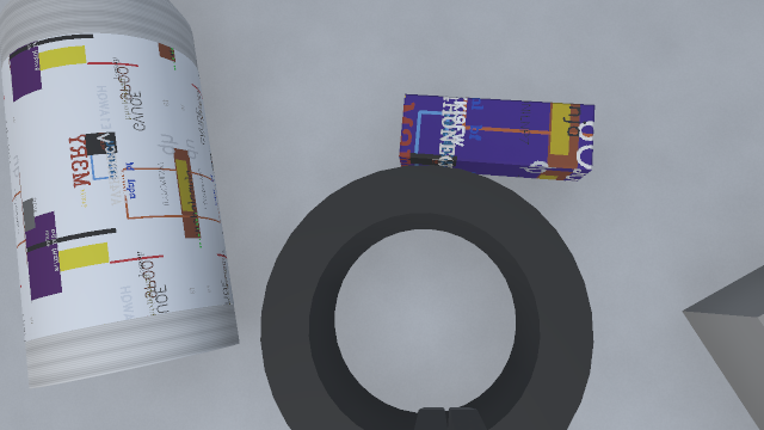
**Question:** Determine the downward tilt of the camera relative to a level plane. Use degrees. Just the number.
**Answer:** 80

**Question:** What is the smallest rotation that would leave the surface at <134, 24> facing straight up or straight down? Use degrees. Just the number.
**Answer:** 47

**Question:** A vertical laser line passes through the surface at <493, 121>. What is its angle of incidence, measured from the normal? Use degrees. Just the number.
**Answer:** 0

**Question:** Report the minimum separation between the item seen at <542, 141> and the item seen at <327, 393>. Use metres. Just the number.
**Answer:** 0.009

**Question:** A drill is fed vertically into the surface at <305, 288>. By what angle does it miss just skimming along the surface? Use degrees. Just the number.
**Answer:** 90

